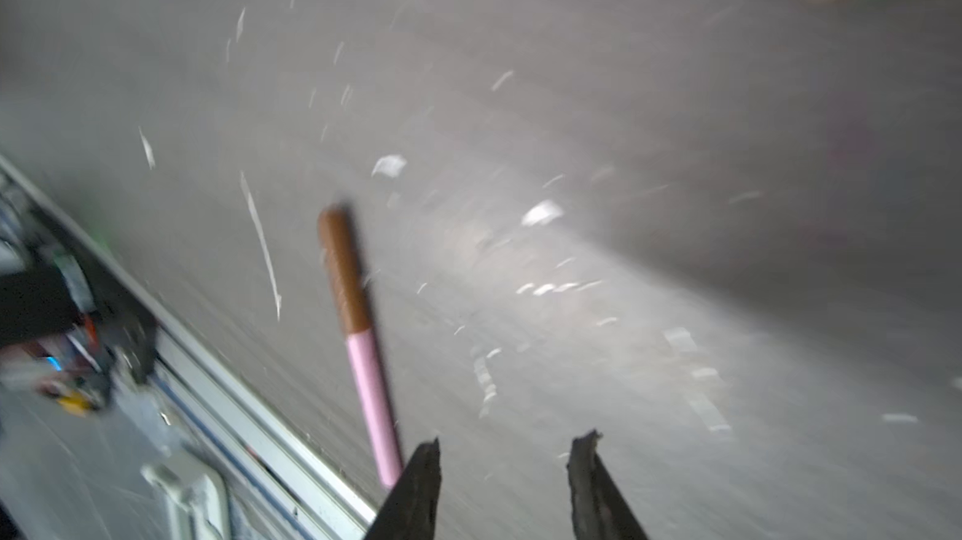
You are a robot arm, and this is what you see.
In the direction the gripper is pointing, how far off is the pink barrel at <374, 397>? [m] approx. 0.088 m
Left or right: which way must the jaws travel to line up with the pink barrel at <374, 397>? left
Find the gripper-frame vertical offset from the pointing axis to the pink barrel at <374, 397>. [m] 0.076 m down
